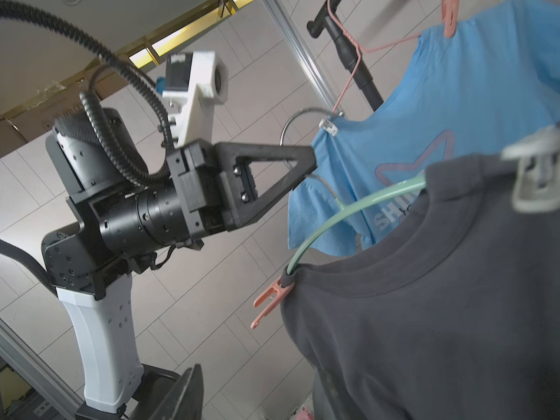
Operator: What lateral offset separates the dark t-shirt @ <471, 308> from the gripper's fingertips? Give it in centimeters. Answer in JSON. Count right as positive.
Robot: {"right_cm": 13.5}
